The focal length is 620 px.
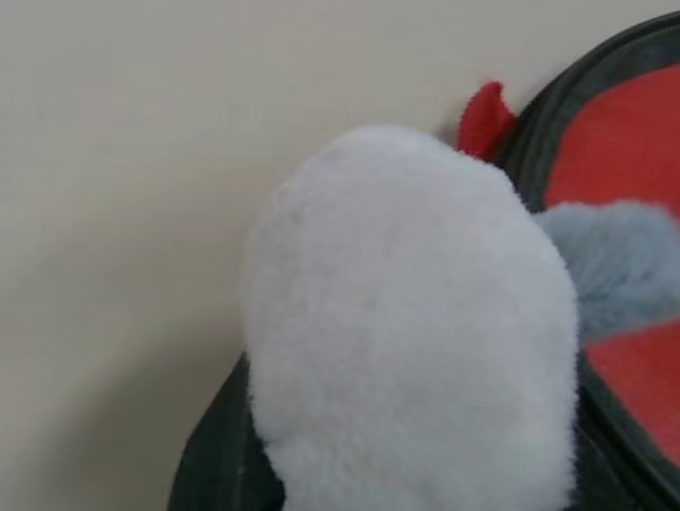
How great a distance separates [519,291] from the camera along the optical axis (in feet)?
0.21

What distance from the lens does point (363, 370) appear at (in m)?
0.06

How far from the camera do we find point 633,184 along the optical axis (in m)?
0.15

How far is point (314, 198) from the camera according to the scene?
74 mm

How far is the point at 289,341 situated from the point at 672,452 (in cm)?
9.8

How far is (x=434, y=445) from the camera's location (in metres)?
0.06

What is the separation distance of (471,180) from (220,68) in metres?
0.15

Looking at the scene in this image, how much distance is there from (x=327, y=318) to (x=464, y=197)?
0.02 m

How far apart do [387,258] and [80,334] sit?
9.9 centimetres

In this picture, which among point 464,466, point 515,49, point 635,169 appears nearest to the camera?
point 464,466

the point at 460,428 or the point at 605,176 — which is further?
the point at 605,176

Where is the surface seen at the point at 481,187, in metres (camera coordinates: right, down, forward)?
(0.016, -0.008, 0.073)

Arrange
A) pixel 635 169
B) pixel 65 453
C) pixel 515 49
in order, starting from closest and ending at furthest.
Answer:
1. pixel 65 453
2. pixel 635 169
3. pixel 515 49

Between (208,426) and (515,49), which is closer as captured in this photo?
(208,426)

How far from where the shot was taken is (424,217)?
0.07 m

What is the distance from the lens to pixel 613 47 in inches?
7.37

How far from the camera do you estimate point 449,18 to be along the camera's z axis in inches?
8.43

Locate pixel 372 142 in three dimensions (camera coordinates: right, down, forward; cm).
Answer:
(0.4, -1.4, 7.9)

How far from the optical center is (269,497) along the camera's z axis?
6.2 centimetres

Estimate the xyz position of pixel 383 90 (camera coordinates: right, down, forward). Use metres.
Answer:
(0.013, -0.051, 0.194)

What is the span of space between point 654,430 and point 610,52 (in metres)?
0.11

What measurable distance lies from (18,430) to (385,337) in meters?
0.10

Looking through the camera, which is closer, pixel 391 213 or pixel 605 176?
pixel 391 213
